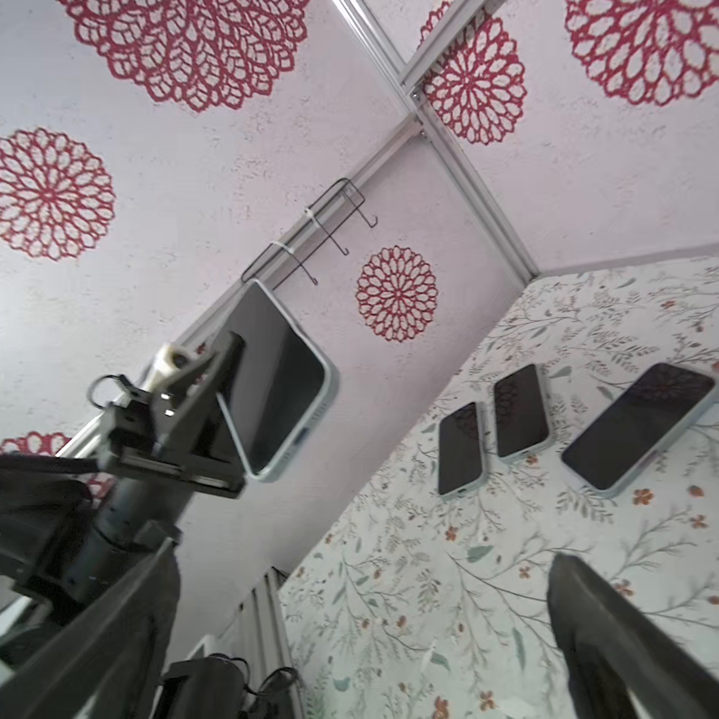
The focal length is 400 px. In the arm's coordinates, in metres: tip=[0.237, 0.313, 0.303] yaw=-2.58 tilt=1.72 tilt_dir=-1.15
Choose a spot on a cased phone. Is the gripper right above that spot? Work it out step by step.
Cased phone: at (277, 378)
Where the gripper would land: below the image
Gap right in the image ≈ -0.041 m
Gap up in the image ≈ 0.151 m
Image right, in the arm's axes = (cos(yaw), sin(yaw)) = (cos(-2.58), sin(-2.58)) = (-0.846, -0.533)
Image up, in the arm's axes = (-sin(yaw), cos(yaw)) = (0.533, -0.846)
Move = gap right * image right + gap up * image up = -0.041 * (-0.846, -0.533) + 0.151 * (0.533, -0.846) = (0.115, -0.106) m
New position = tip + move = (0.237, 0.313) + (0.115, -0.106) = (0.352, 0.207) m
Length of the move = sqrt(0.115^2 + (-0.106)^2) = 0.156 m
Lined up (within 0.02 m)? 0.156 >= 0.02, so no
